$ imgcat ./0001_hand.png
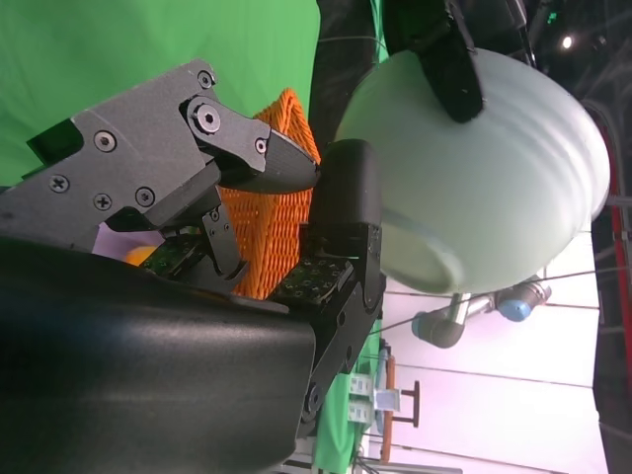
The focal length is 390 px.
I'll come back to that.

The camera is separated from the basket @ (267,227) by thirteen inches.
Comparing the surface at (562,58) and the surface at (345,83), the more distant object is the surface at (562,58).
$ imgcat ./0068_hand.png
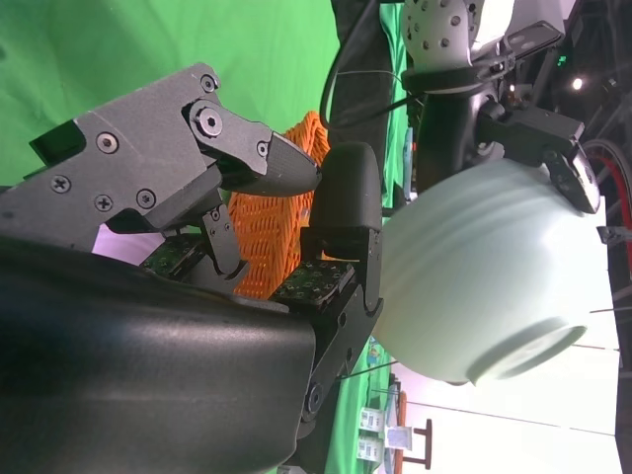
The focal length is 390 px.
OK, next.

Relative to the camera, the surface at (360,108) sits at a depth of forty-two inches.
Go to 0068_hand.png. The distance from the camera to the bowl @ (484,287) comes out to eight inches.
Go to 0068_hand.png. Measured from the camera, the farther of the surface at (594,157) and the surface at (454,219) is the surface at (594,157).
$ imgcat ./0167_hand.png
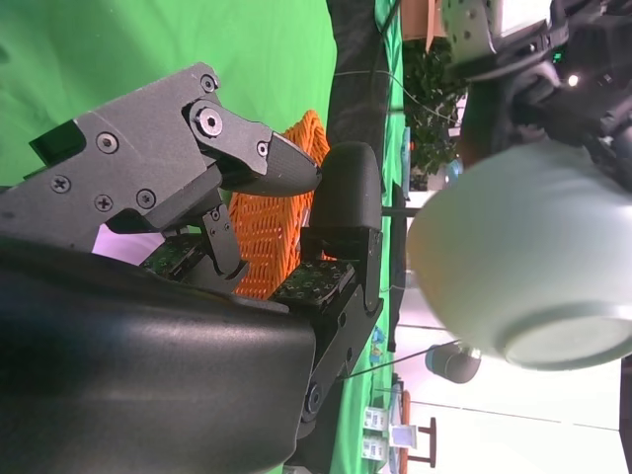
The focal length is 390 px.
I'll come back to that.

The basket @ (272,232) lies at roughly thirteen inches from the camera.
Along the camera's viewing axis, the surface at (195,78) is three inches out.
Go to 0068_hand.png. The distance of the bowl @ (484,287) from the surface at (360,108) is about thirty-seven inches.
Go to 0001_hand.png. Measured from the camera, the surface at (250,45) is twenty inches away.
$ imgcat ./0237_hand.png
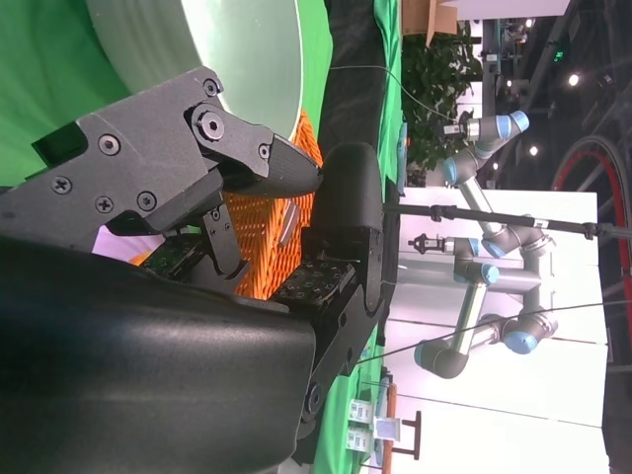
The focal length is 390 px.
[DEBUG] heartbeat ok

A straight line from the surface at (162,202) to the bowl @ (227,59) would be eleven inches long.
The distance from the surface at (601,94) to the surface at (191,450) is two hundred twenty inches.
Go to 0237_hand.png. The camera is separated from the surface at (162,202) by four inches.
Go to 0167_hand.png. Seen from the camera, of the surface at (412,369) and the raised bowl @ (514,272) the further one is the surface at (412,369).
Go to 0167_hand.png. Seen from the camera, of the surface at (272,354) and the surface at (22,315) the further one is the surface at (272,354).
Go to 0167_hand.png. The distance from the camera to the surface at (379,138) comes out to forty-one inches.
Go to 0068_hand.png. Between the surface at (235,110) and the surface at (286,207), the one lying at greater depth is the surface at (235,110).
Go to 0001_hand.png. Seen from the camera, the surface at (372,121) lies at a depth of ten inches.
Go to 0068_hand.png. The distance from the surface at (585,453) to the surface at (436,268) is eighty inches.
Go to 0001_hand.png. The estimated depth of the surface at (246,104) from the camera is twenty inches.
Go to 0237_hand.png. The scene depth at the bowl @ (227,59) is thirteen inches.
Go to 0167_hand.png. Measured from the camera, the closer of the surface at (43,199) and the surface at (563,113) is the surface at (43,199).
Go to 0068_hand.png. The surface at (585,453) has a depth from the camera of sixty-five inches.
